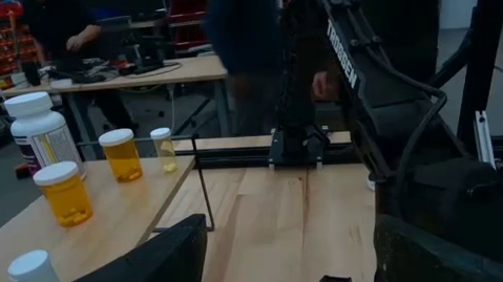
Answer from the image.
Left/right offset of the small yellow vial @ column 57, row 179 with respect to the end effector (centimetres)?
Left by 24.1 cm.
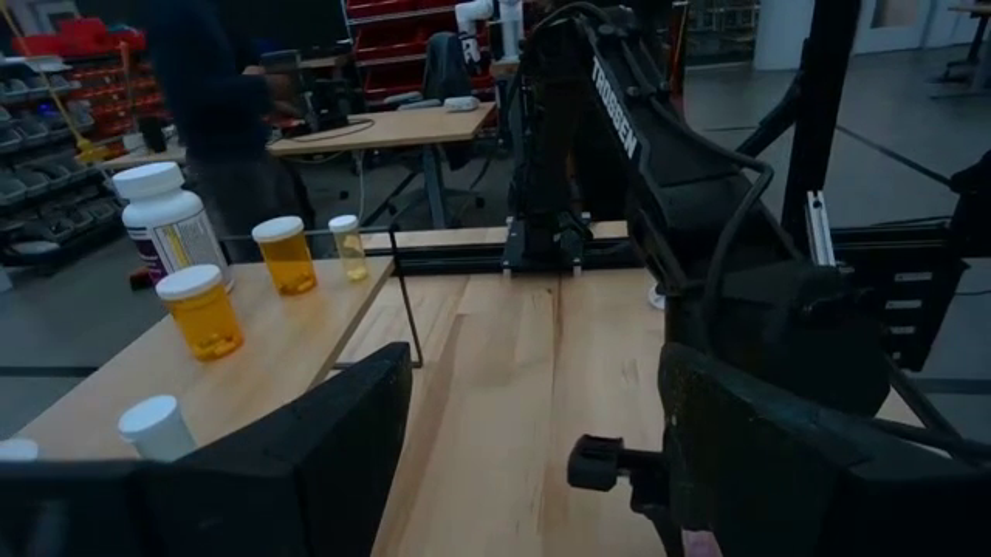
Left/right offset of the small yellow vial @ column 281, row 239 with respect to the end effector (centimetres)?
Left by 21.2 cm.
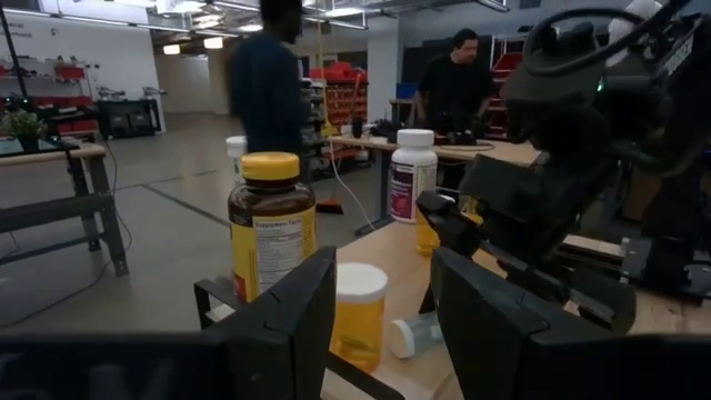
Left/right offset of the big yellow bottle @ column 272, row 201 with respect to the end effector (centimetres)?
Left by 7.6 cm.
